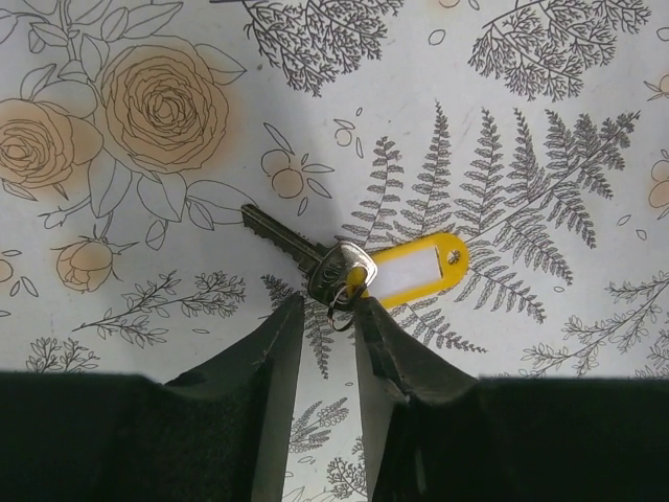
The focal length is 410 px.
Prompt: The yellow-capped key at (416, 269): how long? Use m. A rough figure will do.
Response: 0.04 m, roughly.

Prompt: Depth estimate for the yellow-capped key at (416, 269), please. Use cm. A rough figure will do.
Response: Around 15 cm.

